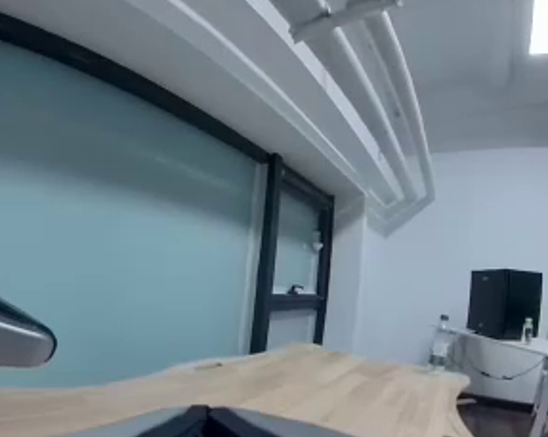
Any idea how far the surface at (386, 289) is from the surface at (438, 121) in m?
A straight line from the surface at (386, 289) to the surface at (438, 121) would be 2.06 m long.
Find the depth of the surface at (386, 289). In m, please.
The range from the camera to the surface at (386, 289) is 3.18 m.
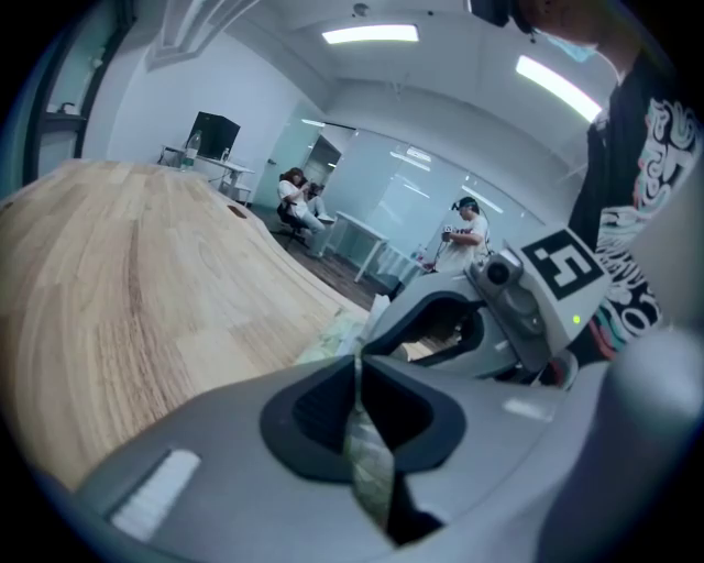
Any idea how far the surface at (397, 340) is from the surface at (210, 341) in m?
A straight line from the surface at (397, 340) to the surface at (210, 341) would be 0.18 m long.
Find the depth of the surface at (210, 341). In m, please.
The range from the camera to the surface at (210, 341) is 0.13 m.
